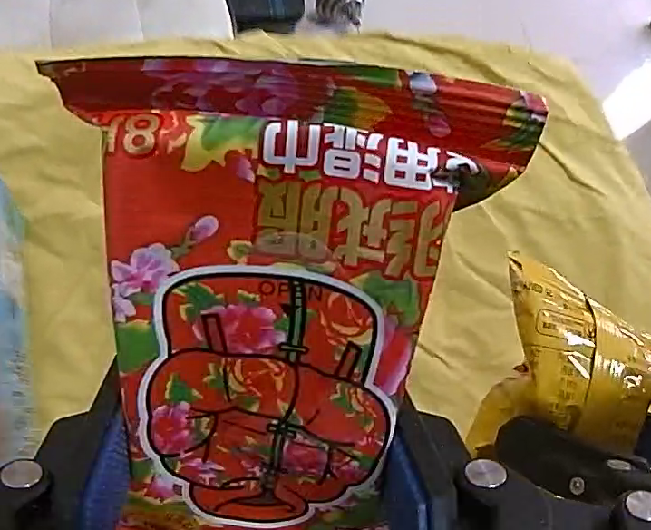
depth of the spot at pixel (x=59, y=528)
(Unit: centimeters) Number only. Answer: 6.7
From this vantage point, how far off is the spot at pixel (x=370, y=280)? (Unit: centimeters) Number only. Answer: 8.7
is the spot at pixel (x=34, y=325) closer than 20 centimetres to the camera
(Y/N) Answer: N
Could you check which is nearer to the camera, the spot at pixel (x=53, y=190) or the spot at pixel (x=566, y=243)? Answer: spot at pixel (x=53, y=190)
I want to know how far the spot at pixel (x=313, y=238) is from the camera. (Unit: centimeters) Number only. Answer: 8.5
